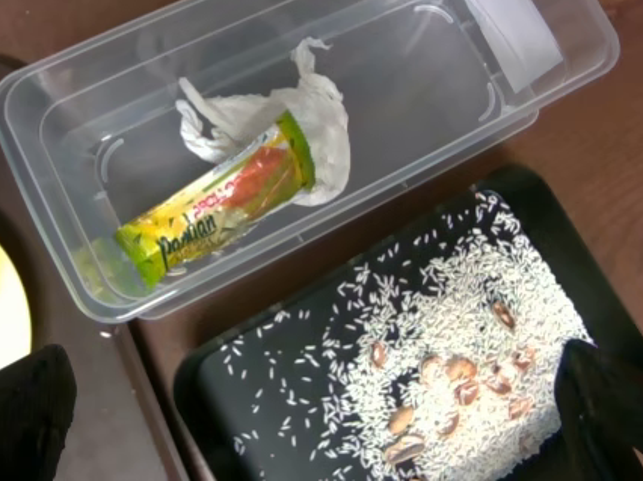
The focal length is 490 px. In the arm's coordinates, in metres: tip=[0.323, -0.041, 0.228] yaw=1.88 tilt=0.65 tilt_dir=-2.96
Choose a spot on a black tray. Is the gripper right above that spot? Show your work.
Black tray: at (207, 398)
Where the gripper would land: (273, 335)
Offset right in the image: about -0.041 m
Offset up in the image: about -0.040 m
Image right, in the arm's axes = (cos(yaw), sin(yaw)) = (cos(1.88), sin(1.88)) = (-0.304, 0.953)
Image up, in the arm's axes = (-sin(yaw), cos(yaw)) = (-0.953, -0.304)
Move = offset right * image right + offset up * image up = -0.041 * (-0.304, 0.953) + (-0.040) * (-0.953, -0.304) = (0.051, -0.027) m
New position = tip + move = (0.323, -0.041) + (0.051, -0.027) = (0.374, -0.068) m
Length of the move = sqrt(0.051^2 + (-0.027)^2) = 0.058 m
Lined up (within 0.02 m)? 0.058 >= 0.02, so no
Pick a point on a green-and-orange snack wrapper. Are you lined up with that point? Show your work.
Green-and-orange snack wrapper: at (213, 210)
Where the gripper would land: (273, 335)
Offset right in the image: about -0.039 m
Offset up in the image: about 0.078 m
Image right, in the arm's axes = (cos(yaw), sin(yaw)) = (cos(1.88), sin(1.88)) = (-0.304, 0.953)
Image up, in the arm's axes = (-sin(yaw), cos(yaw)) = (-0.953, -0.304)
Move = offset right * image right + offset up * image up = -0.039 * (-0.304, 0.953) + 0.078 * (-0.953, -0.304) = (-0.062, -0.061) m
New position = tip + move = (0.323, -0.041) + (-0.062, -0.061) = (0.261, -0.102) m
Length of the move = sqrt((-0.062)^2 + (-0.061)^2) = 0.087 m
Lined up (within 0.02 m)? 0.087 >= 0.02, so no
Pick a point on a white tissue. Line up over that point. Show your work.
White tissue: at (240, 113)
Where the gripper would land: (273, 335)
Offset right in the image: about -0.024 m
Offset up in the image: about 0.141 m
Image right, in the arm's axes = (cos(yaw), sin(yaw)) = (cos(1.88), sin(1.88)) = (-0.304, 0.953)
Image up, in the arm's axes = (-sin(yaw), cos(yaw)) = (-0.953, -0.304)
Move = offset right * image right + offset up * image up = -0.024 * (-0.304, 0.953) + 0.141 * (-0.953, -0.304) = (-0.127, -0.066) m
New position = tip + move = (0.323, -0.041) + (-0.127, -0.066) = (0.196, -0.107) m
Length of the move = sqrt((-0.127)^2 + (-0.066)^2) = 0.143 m
Lined up already (within 0.02 m)? 0.143 >= 0.02, so no
